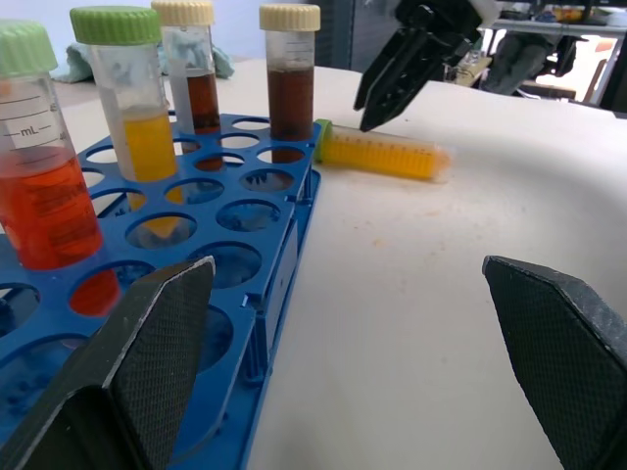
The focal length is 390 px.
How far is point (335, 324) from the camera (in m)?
0.179
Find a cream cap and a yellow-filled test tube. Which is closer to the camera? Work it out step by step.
Cream cap: at (277, 17), depth ~ 21.2 cm
Yellow-filled test tube: at (375, 152), depth ~ 31.3 cm
Comparison: 21.2 < 31.3
Answer: cream cap
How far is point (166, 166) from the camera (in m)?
0.199
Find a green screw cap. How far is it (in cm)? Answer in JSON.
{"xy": [99, 24], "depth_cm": 15.2}
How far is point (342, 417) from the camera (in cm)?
14.0
